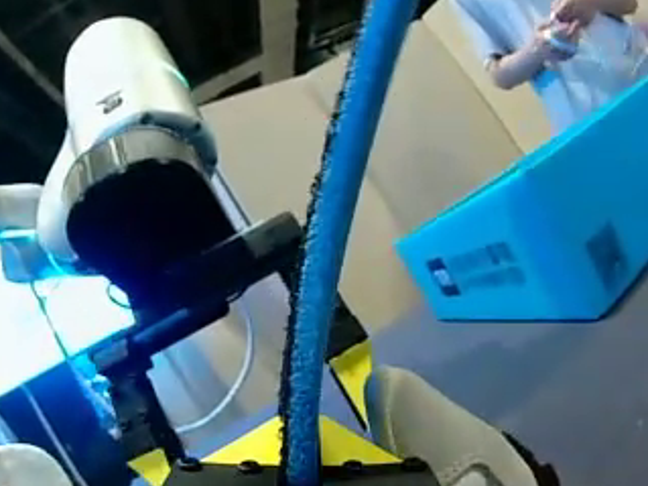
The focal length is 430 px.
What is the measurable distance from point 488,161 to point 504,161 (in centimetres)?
10.1

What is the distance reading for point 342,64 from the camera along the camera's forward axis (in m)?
2.21

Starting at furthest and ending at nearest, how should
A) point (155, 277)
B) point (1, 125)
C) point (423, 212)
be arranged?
point (1, 125) → point (423, 212) → point (155, 277)

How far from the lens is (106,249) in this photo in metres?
0.17

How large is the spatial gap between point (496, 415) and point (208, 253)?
0.770 feet

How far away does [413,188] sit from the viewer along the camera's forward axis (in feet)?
6.90

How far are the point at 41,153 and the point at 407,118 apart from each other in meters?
3.93

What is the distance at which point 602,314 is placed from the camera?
302mm

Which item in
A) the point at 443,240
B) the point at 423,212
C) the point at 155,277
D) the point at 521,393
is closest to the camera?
the point at 155,277

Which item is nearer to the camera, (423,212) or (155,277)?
(155,277)

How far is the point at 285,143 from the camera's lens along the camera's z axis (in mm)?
1989

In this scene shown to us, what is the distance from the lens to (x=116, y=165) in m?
0.15

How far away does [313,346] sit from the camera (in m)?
0.07

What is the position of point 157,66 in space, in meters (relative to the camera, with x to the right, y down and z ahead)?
(-0.118, -0.129, 0.274)

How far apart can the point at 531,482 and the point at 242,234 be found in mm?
166

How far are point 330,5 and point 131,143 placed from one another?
5.11 meters

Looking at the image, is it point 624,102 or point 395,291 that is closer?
point 624,102

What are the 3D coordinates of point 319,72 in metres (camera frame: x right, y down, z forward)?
(-0.015, -0.928, 2.196)

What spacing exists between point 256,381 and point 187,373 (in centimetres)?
34.5

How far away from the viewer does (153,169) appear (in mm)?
159

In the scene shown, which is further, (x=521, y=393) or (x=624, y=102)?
(x=624, y=102)

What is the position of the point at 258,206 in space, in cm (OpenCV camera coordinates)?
(-28.2, -16.0, 184.3)

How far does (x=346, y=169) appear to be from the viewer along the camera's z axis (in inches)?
2.85
